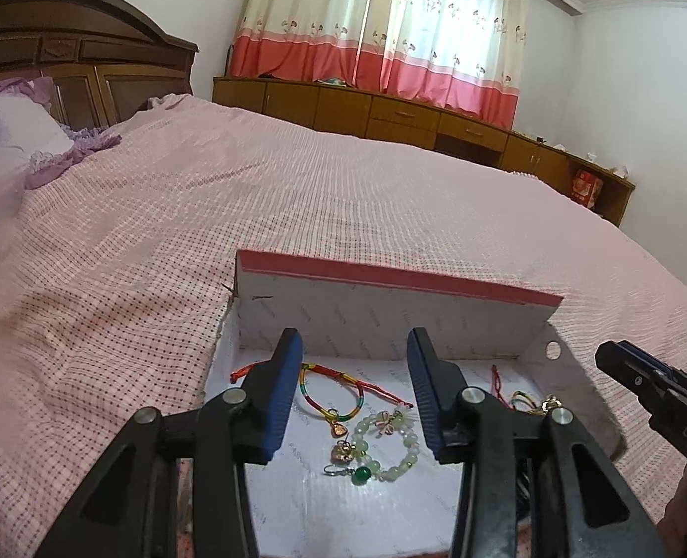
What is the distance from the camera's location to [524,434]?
60mm

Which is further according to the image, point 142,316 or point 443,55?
point 443,55

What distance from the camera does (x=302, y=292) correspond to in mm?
205

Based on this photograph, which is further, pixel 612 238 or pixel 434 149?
pixel 434 149

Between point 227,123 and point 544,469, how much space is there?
3.496 feet

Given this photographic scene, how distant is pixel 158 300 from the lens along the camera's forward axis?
22.5cm

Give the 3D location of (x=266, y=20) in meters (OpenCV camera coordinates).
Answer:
(-0.593, -1.903, 1.611)

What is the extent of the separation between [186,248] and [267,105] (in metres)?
1.94

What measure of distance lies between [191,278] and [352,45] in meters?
2.32

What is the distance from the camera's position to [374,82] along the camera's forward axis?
196.5 centimetres

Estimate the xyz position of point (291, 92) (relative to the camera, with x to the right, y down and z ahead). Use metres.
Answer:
(-0.366, -1.267, 1.792)

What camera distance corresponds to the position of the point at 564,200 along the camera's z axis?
3.546ft

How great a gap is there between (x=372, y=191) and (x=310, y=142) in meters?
0.41

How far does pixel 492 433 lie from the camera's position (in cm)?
6.0

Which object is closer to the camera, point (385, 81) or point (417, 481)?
point (417, 481)

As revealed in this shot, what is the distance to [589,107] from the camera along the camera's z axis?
5.510 feet

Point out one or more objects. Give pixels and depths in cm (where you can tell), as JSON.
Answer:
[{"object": "rainbow cord bracelet", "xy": [329, 396]}, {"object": "box", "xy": [397, 316], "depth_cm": 22.2}]

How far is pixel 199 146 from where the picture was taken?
64.3cm
